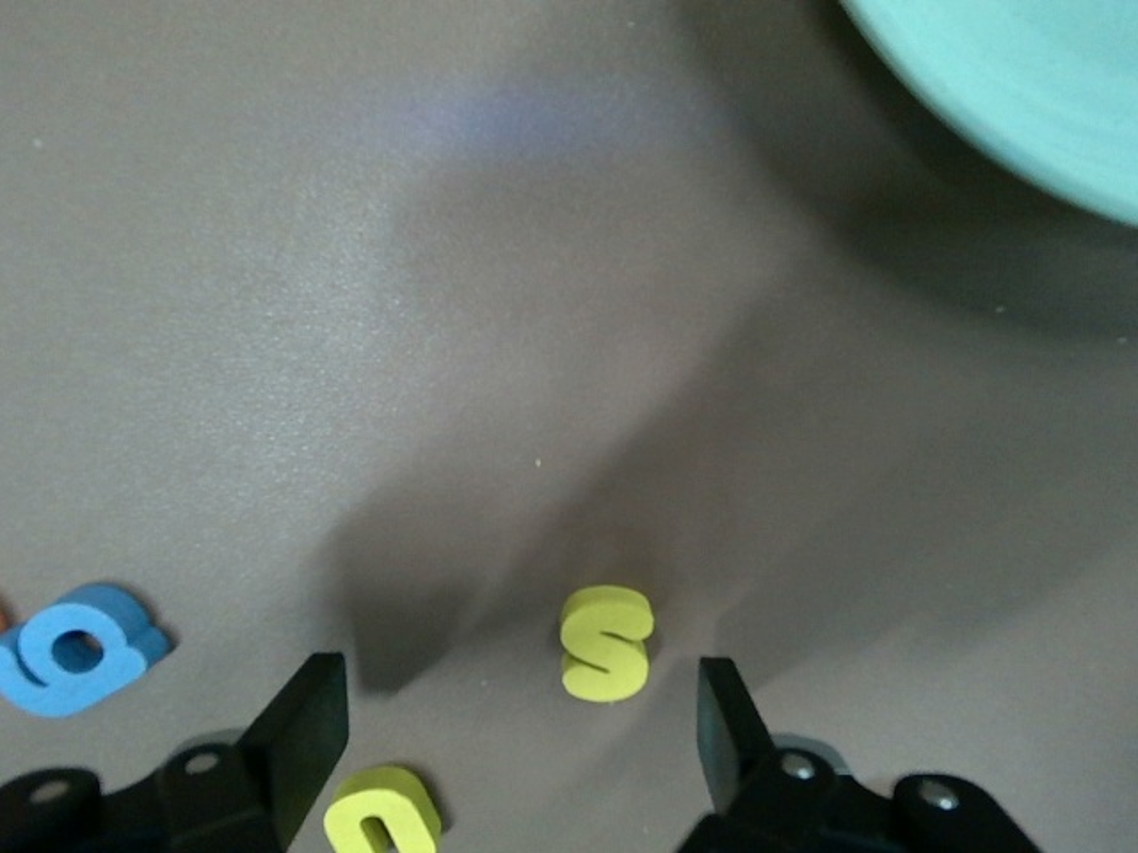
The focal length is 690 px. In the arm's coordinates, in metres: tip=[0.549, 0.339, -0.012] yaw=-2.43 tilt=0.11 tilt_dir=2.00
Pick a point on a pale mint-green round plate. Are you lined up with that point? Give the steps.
Pale mint-green round plate: pixel (1033, 79)
Spot straight below the gripper: (528, 679)
Error right in the image ≈ 0.092 m
Error up in the image ≈ 0.127 m
Image right, in the arm's axes = (cos(yaw), sin(yaw)) = (cos(-2.43), sin(-2.43)) = (-0.757, -0.653)
Image up, in the arm's axes = (-sin(yaw), cos(yaw)) = (0.653, -0.757)
Move = error right × image right + error up × image up = 0.092 × (-0.757, -0.653) + 0.127 × (0.653, -0.757) = (0.013, -0.156) m
Goal = tip + move = (0.549, 0.339) + (0.013, -0.156) = (0.562, 0.183) m
Length of the move = √(0.013² + (-0.156)²) = 0.157 m
Lined up (within 0.02 m)? 0.157 ≥ 0.02, so no
